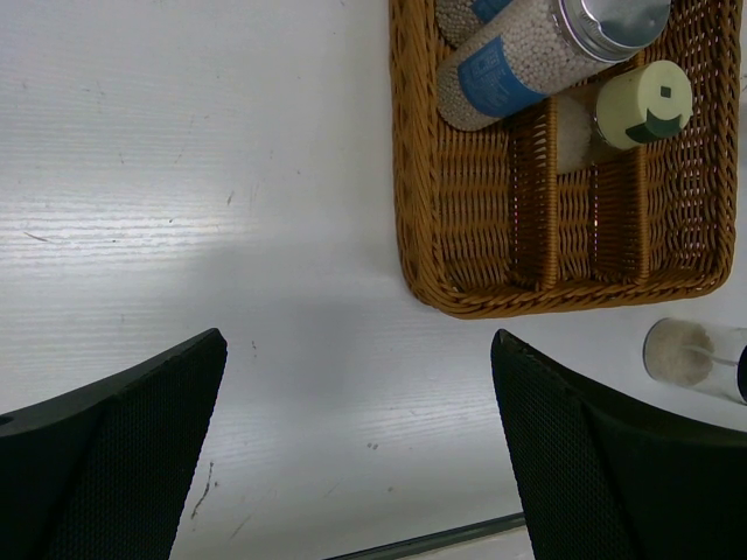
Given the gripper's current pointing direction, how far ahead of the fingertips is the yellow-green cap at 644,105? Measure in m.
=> 0.178 meters ahead.
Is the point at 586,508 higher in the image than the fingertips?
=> No.
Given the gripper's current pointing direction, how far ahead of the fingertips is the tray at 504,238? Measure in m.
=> 0.185 meters ahead.
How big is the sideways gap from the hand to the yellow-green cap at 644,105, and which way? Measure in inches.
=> 6.7 inches to the right to line up with the yellow-green cap at 644,105.
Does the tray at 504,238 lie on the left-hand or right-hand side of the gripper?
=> Right, as far as I can tell.
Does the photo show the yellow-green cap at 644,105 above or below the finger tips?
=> In the photo, the yellow-green cap at 644,105 is above the finger tips.
